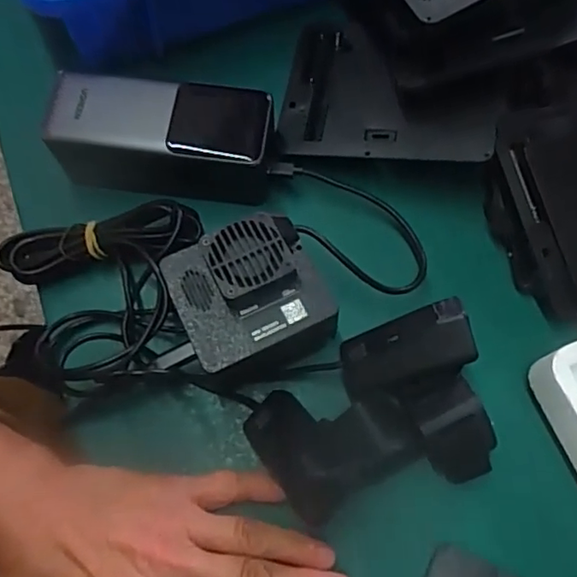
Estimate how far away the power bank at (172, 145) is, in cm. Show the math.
Edge pixels: (44, 123), (270, 148)
Physical span ~ 13.6 cm
Span in pixels = sqrt((270 - 44)**2 + (148 - 123)**2) = 227 px
Focal length ~ 560 px
Depth = focal length * physical span / span in pixels = 560 * 13.6 / 227 = 33.6 cm
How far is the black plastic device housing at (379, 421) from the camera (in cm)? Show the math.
Edge pixels: (251, 447), (478, 352)
Physical span ~ 12.8 cm
Span in pixels = sqrt((478 - 251)**2 + (447 - 352)**2) = 246 px
Depth = focal length * physical span / span in pixels = 560 * 12.8 / 246 = 29.1 cm
